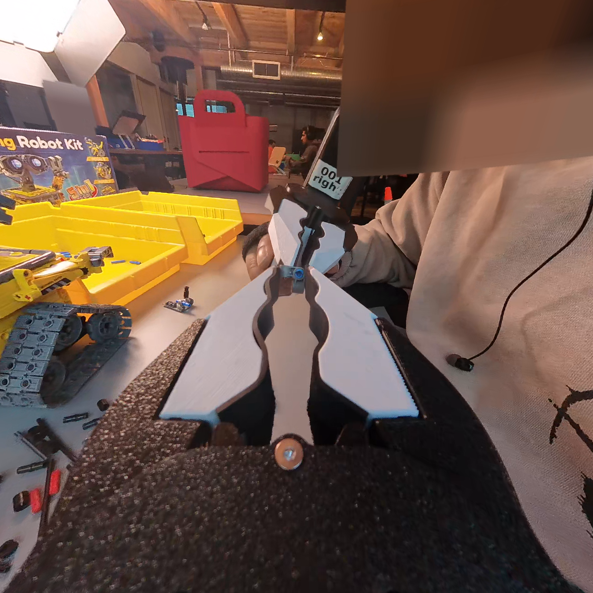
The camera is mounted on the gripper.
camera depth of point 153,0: 3941 millimeters
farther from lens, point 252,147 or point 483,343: point 252,147
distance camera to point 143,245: 483 millimeters
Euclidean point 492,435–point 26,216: 744 millimeters
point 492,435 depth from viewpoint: 192 millimeters
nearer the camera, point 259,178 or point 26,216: point 26,216
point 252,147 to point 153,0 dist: 5497 millimeters
